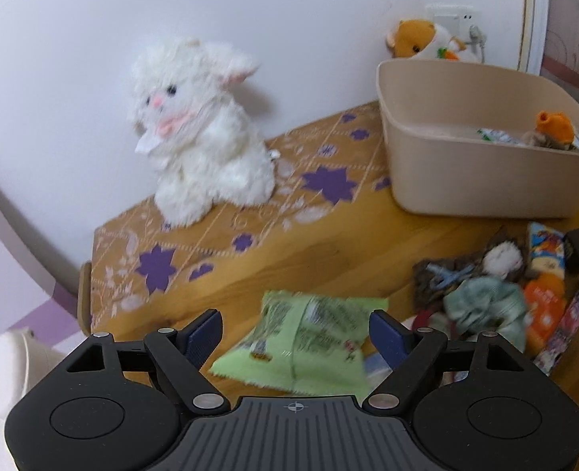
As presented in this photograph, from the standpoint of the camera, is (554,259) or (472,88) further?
(472,88)

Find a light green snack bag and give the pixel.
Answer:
[304, 342]

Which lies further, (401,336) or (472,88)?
(472,88)

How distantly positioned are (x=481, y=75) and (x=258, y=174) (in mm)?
350

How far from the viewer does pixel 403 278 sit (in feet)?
0.94

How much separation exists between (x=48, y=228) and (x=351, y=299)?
51.0cm

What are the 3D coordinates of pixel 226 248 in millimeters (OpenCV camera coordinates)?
(-77, 15, 357)

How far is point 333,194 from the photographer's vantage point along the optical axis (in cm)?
37.5

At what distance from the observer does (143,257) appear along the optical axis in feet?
1.25

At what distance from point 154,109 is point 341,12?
0.32 m

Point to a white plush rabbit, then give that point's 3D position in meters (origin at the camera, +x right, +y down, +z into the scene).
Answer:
(195, 137), at (-0.105, -0.109, 0.309)

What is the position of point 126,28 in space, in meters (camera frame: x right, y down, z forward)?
(-0.195, -0.247, 0.251)

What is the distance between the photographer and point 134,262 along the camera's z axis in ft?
1.24

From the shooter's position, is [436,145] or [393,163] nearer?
[436,145]

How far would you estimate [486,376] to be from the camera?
0.194 feet

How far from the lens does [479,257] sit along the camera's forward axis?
24.3cm

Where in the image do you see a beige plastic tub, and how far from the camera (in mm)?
(483, 182), 240 mm

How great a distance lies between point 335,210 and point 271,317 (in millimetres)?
181

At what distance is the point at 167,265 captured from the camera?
0.36m

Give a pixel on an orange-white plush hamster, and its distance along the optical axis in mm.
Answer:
(424, 39), 364 mm

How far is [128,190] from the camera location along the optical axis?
440mm
